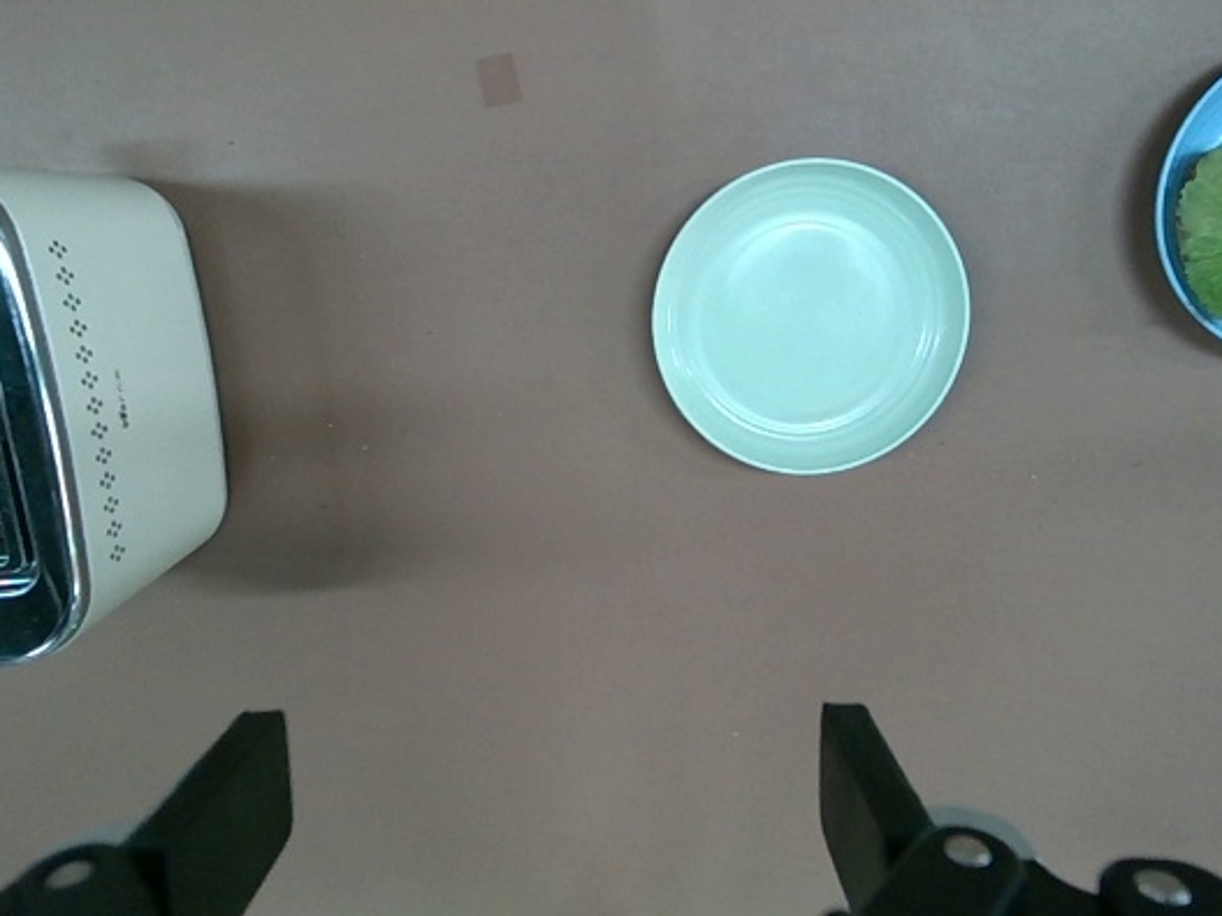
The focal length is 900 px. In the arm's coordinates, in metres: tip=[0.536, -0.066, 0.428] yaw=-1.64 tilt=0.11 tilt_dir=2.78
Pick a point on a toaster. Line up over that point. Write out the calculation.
Toaster: at (40, 365)
Where the gripper would land: (622, 356)
Offset right in the picture ≈ -0.268 m
Offset up in the picture ≈ 0.029 m
Picture right, in the arm's axes = (cos(yaw), sin(yaw)) = (cos(-1.64), sin(-1.64)) = (-0.069, -0.998)
Picture up, in the arm's axes = (-sin(yaw), cos(yaw)) = (0.998, -0.069)
Move = offset right * picture right + offset up * picture up = -0.268 * (-0.069, -0.998) + 0.029 * (0.998, -0.069) = (0.047, 0.265) m
Goal = tip + move = (0.536, -0.066) + (0.047, 0.265) = (0.583, 0.199) m
Distance to move = sqrt(0.047^2 + 0.265^2) = 0.269 m
Lined up already (within 0.02 m)? 0.269 >= 0.02, so no
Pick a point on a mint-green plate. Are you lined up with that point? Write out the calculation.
Mint-green plate: at (812, 295)
Where the gripper would land: (622, 356)
Offset right in the picture ≈ 0.124 m
Offset up in the picture ≈ 0.039 m
Picture right, in the arm's axes = (cos(yaw), sin(yaw)) = (cos(-1.64), sin(-1.64)) = (-0.069, -0.998)
Picture up, in the arm's axes = (-sin(yaw), cos(yaw)) = (0.998, -0.069)
Move = offset right * picture right + offset up * picture up = 0.124 * (-0.069, -0.998) + 0.039 * (0.998, -0.069) = (0.030, -0.126) m
Goal = tip + move = (0.536, -0.066) + (0.030, -0.126) = (0.566, -0.192) m
Distance to move = sqrt(0.030^2 + (-0.126)^2) = 0.130 m
Lined up (within 0.02 m)? 0.130 >= 0.02, so no
